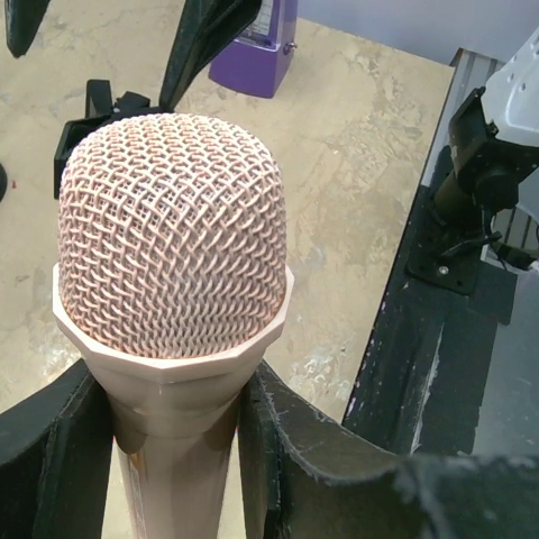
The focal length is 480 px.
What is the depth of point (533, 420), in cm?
44.0
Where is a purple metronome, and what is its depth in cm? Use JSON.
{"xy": [249, 66], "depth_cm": 60.9}
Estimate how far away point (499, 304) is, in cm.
49.4
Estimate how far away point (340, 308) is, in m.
0.497
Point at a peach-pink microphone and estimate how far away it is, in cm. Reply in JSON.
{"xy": [173, 280], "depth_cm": 8.1}
